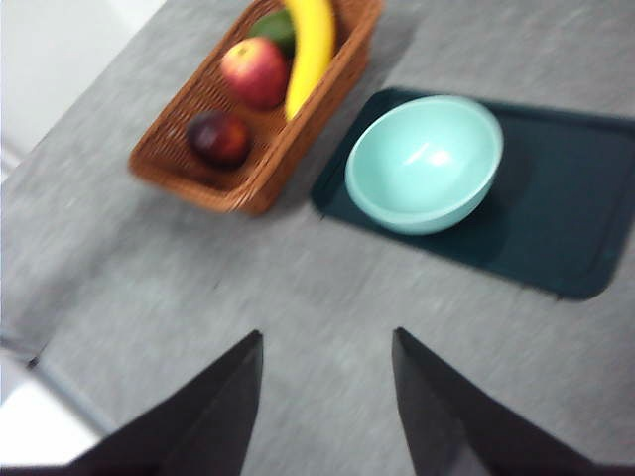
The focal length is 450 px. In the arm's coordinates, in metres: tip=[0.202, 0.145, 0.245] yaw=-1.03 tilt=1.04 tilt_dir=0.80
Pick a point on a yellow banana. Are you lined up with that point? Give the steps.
Yellow banana: at (310, 45)
Where the gripper would land, going straight down: (464, 467)
Offset right in the image ≈ -0.078 m
Offset up in the image ≈ 0.395 m
Image right, in the arm's axes = (cos(yaw), sin(yaw)) = (cos(-1.03), sin(-1.03)) = (0.515, -0.857)
Image up, in the arm's axes = (-sin(yaw), cos(yaw)) = (0.857, 0.515)
Move = offset right × image right + offset up × image up = -0.078 × (0.515, -0.857) + 0.395 × (0.857, 0.515) = (0.298, 0.270) m
Goal = tip + move = (0.202, 0.145) + (0.298, 0.270) = (0.500, 0.415) m
Distance to move = √(0.298² + 0.270²) = 0.402 m
Lined up (within 0.02 m)? 0.402 ≥ 0.02, so no
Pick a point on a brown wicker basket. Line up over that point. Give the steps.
Brown wicker basket: at (249, 189)
Where the gripper would land, going straight down: (464, 467)
Offset right in the image ≈ -0.140 m
Offset up in the image ≈ 0.224 m
Image right, in the arm's axes = (cos(yaw), sin(yaw)) = (cos(-1.03), sin(-1.03)) = (0.515, -0.857)
Image up, in the arm's axes = (-sin(yaw), cos(yaw)) = (0.857, 0.515)
Move = offset right × image right + offset up × image up = -0.140 × (0.515, -0.857) + 0.224 × (0.857, 0.515) = (0.120, 0.235) m
Goal = tip + move = (0.202, 0.145) + (0.120, 0.235) = (0.322, 0.380) m
Distance to move = √(0.120² + 0.235²) = 0.264 m
Lined up already (within 0.02 m)? 0.264 ≥ 0.02, so no
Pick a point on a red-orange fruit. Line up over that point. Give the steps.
Red-orange fruit: at (255, 69)
Where the gripper would land, going straight down: (464, 467)
Offset right in the image ≈ -0.140 m
Offset up in the image ≈ 0.382 m
Image right, in the arm's axes = (cos(yaw), sin(yaw)) = (cos(-1.03), sin(-1.03)) = (0.515, -0.857)
Image up, in the arm's axes = (-sin(yaw), cos(yaw)) = (0.857, 0.515)
Move = offset right × image right + offset up × image up = -0.140 × (0.515, -0.857) + 0.382 × (0.857, 0.515) = (0.255, 0.317) m
Goal = tip + move = (0.202, 0.145) + (0.255, 0.317) = (0.457, 0.462) m
Distance to move = √(0.255² + 0.317²) = 0.407 m
Lined up already (within 0.02 m)? 0.407 ≥ 0.02, so no
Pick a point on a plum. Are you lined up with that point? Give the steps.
Plum: at (219, 137)
Where the gripper would land, going straight down: (464, 467)
Offset right in the image ≈ -0.184 m
Offset up in the image ≈ 0.309 m
Image right, in the arm's axes = (cos(yaw), sin(yaw)) = (cos(-1.03), sin(-1.03)) = (0.515, -0.857)
Image up, in the arm's axes = (-sin(yaw), cos(yaw)) = (0.857, 0.515)
Move = offset right × image right + offset up × image up = -0.184 × (0.515, -0.857) + 0.309 × (0.857, 0.515) = (0.170, 0.317) m
Goal = tip + move = (0.202, 0.145) + (0.170, 0.317) = (0.372, 0.462) m
Distance to move = √(0.170² + 0.317²) = 0.360 m
Lined up (within 0.02 m)? 0.360 ≥ 0.02, so no
